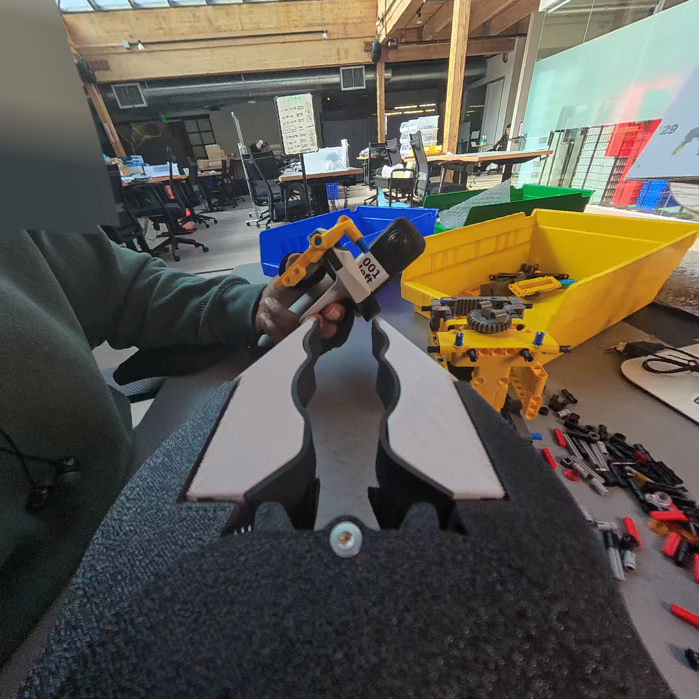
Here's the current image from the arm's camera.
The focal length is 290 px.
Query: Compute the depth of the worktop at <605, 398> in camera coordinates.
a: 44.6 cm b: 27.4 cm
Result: b
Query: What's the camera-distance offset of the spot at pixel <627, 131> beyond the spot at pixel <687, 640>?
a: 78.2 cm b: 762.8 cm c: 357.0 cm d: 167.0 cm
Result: c
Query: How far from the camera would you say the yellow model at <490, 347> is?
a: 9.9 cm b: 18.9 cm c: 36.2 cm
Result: b
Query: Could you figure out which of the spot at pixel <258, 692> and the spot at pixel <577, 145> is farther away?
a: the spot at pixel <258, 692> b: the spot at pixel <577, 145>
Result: b
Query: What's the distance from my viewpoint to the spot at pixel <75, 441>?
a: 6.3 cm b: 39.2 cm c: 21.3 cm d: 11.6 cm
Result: c
